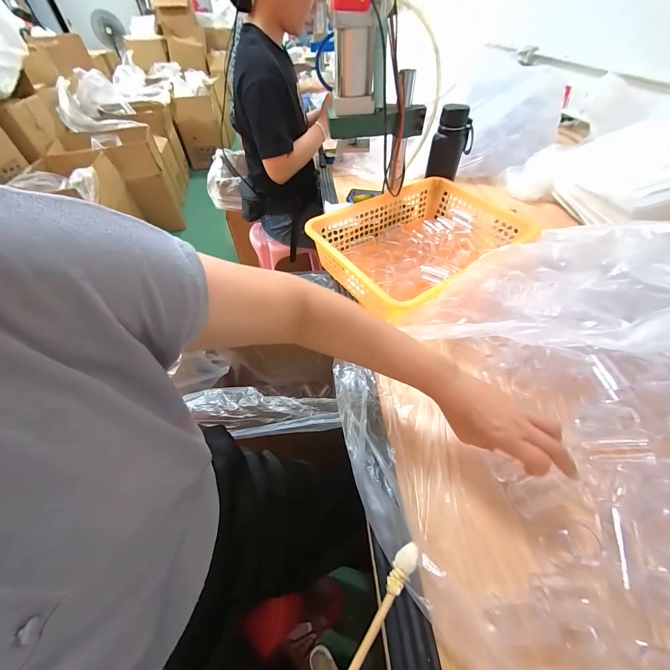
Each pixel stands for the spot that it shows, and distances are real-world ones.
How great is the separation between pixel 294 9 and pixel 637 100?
3.990ft

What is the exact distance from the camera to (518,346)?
1.531 feet

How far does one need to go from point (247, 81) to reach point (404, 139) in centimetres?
55.5

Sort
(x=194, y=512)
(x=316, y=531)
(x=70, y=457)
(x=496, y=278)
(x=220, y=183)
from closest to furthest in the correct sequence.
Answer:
(x=70, y=457) → (x=194, y=512) → (x=496, y=278) → (x=316, y=531) → (x=220, y=183)

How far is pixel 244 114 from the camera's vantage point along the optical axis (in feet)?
3.051

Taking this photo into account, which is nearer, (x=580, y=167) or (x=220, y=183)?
(x=580, y=167)

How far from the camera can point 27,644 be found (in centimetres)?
16.0

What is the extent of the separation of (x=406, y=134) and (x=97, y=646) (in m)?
0.823

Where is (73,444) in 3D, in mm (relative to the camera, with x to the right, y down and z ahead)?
(-160, 67, 178)

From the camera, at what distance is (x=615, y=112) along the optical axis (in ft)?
3.519

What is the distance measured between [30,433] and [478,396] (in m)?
0.358

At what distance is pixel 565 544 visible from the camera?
0.321 m

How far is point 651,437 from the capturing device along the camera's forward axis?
0.349m

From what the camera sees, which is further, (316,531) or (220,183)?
(220,183)

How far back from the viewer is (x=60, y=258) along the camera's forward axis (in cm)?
16.3

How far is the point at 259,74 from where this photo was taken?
0.840 m

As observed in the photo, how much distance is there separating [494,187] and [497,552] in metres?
1.050

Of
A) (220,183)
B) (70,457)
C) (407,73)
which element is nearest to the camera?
(70,457)

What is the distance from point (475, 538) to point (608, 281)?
39.0 cm

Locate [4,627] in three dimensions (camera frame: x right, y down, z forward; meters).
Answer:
(-0.174, 0.154, 0.153)

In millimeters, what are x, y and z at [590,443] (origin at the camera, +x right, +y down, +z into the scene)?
(319, 135, 362)

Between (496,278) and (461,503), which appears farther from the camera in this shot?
(496,278)

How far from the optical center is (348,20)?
48.5cm
